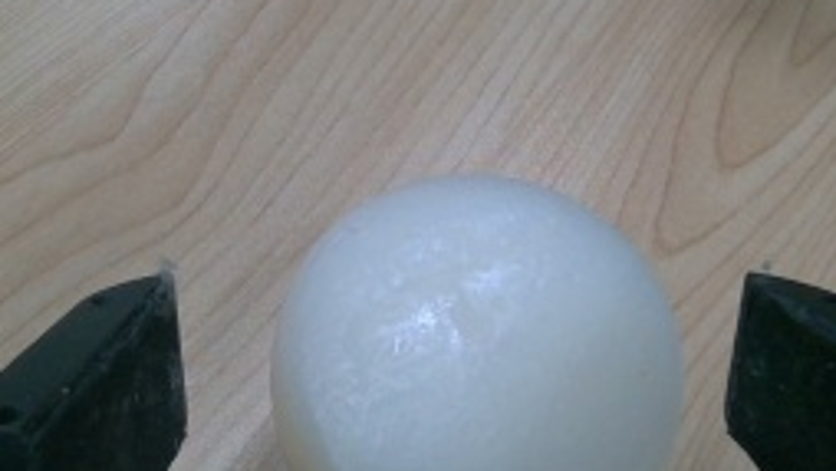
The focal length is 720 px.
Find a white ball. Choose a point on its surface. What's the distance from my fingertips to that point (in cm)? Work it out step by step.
Where the fingertips would meet: pixel (443, 321), depth ≈ 11.4 cm
White ball: pixel (475, 363), depth ≈ 10.5 cm
Ahead = object depth − fingertip depth = 10.5 − 11.4 = -0.9 cm
Right of the fingertips ≈ 0.4 cm
Down from the fingertips ≈ 0.6 cm
Total distance = √(ahead² + right² + down²) = √((-0.9)² + 0.4² + 0.6²) = 1.2 cm
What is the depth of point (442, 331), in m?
0.107
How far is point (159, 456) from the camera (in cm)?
8.8
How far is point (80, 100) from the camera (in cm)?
17.1
